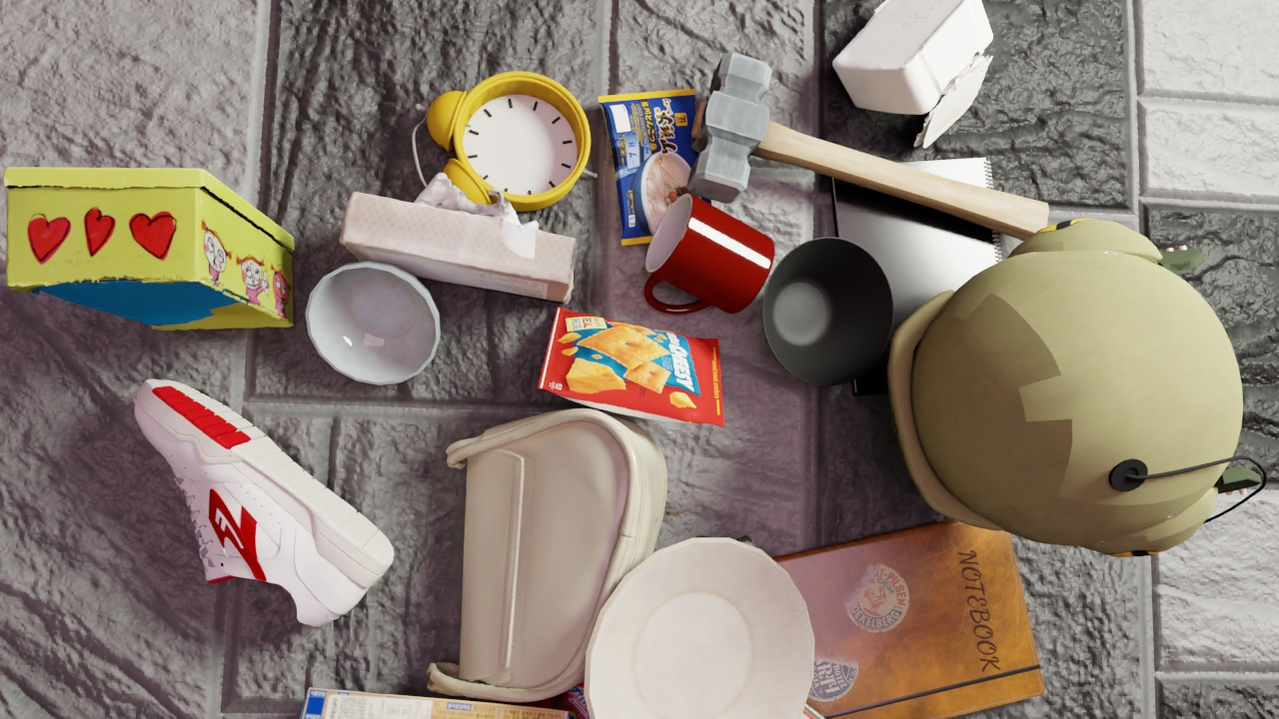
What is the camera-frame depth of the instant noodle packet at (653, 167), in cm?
80.4
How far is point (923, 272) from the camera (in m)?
0.818
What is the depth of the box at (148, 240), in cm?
66.0
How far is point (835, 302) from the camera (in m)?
0.761
